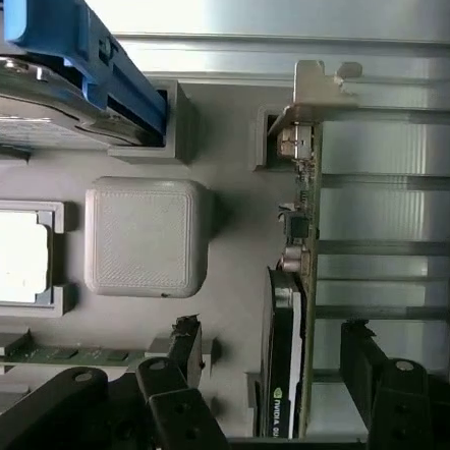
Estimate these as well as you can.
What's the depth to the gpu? 161 mm
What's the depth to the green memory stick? 225 mm
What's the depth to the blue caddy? 86 mm
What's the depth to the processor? 218 mm
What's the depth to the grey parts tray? 237 mm
